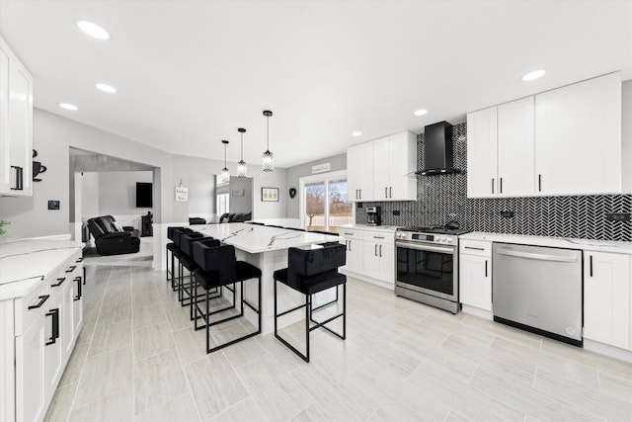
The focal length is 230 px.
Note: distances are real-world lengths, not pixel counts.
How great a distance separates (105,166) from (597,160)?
28.1ft

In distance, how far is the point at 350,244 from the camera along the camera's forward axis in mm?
4219

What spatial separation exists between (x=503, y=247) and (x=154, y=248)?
5.86 m

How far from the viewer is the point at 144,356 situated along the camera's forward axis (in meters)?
2.00

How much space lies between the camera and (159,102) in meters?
2.70

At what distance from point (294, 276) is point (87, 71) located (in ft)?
8.49

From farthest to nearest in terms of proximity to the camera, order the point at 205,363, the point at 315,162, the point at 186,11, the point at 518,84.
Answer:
the point at 315,162
the point at 518,84
the point at 205,363
the point at 186,11

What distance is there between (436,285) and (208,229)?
3.24 metres

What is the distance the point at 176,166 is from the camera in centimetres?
525

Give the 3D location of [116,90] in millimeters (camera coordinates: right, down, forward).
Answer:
(-2077, -1251, 2426)

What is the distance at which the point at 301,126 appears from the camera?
3545 millimetres

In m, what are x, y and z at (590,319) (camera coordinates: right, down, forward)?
(2.44, 0.97, 2.08)

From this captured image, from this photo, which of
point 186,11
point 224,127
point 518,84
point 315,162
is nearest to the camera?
point 186,11

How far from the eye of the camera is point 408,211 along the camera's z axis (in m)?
4.07

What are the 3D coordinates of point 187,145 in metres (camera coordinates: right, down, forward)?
(-2.50, -1.27, 4.54)

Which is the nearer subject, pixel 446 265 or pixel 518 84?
pixel 518 84

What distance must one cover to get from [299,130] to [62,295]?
319 centimetres

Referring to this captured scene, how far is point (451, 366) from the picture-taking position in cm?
190

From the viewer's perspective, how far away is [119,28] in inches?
62.1

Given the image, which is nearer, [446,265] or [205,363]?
[205,363]

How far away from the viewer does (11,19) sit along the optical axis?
1504 millimetres

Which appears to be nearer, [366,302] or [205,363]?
[205,363]

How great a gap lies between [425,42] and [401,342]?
8.40 feet
